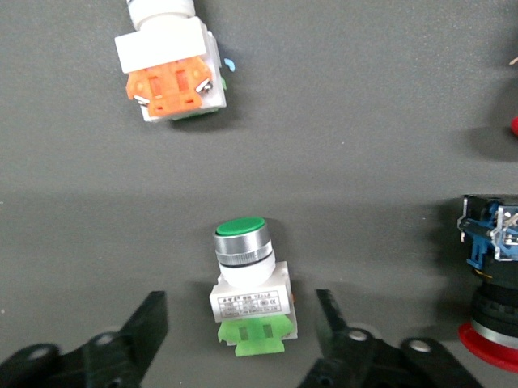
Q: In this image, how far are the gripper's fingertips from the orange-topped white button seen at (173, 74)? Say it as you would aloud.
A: Twelve centimetres
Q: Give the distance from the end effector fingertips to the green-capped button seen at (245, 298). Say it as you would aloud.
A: Two centimetres
